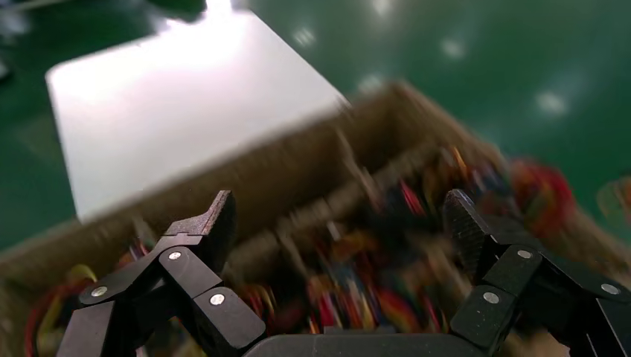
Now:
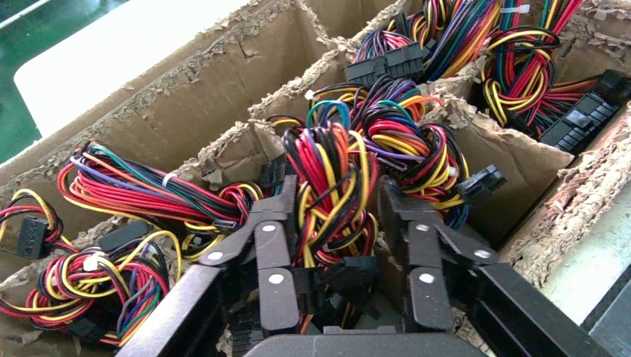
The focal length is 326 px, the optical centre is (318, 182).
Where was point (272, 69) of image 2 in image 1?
[302, 174]
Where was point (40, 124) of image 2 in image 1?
[64, 132]
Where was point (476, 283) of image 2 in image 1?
on the gripper
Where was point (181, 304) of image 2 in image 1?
on the gripper
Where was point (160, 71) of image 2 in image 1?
[212, 171]
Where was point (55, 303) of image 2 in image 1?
out of view
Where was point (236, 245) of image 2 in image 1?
on the gripper
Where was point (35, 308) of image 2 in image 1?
out of view
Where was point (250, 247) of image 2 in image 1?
on the gripper
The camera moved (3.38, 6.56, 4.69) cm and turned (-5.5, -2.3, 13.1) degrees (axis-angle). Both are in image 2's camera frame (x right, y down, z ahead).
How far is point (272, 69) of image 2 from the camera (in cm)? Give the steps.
Same point in image 1: (302, 174)
Lens distortion: small
With the camera's turn undone = (302, 174) rotated by (5.5, 2.3, -13.1) degrees = (310, 145)
Disparity in y = 145 - 69 = 76 px
Pixels from centre = 145 - 182 = -37 px
Depth = (focal length * move down - pixels from centre * move ahead) / disparity = (326 * 6.56 - (-37) * 4.69) / 76 = (2138.56 - (-173.53)) / 76 = 2312.09 / 76 = 30.4 cm
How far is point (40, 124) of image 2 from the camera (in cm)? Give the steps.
Same point in image 1: (64, 132)
Lens distortion: small
With the camera's turn undone = (64, 132) rotated by (5.5, 2.3, -13.1) degrees = (74, 159)
Disparity in y = 159 - 124 = 35 px
Pixels from centre = 159 - 182 = -23 px
Depth = (focal length * move down - pixels from centre * move ahead) / disparity = (326 * 6.56 - (-23) * 4.69) / 35 = (2138.56 - (-107.87)) / 35 = 2246.43 / 35 = 64.2 cm
